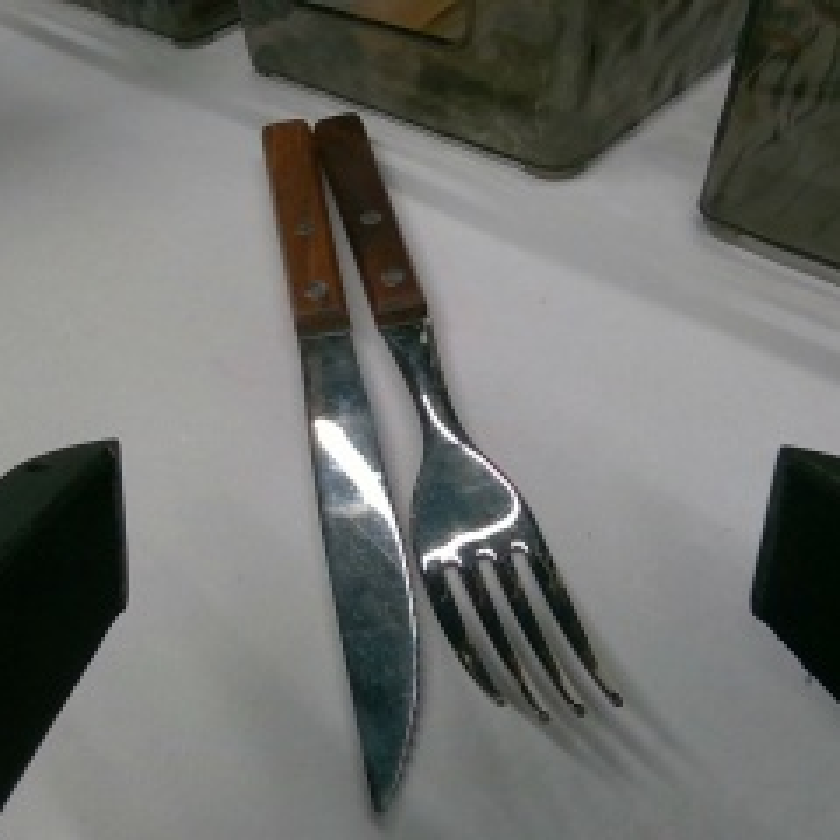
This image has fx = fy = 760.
Looking at the picture, what's the actual width of the knife (meters)?
Answer: 0.013 m
Can you tell how far the knife is from the camera (meters)?
Answer: 0.138 m
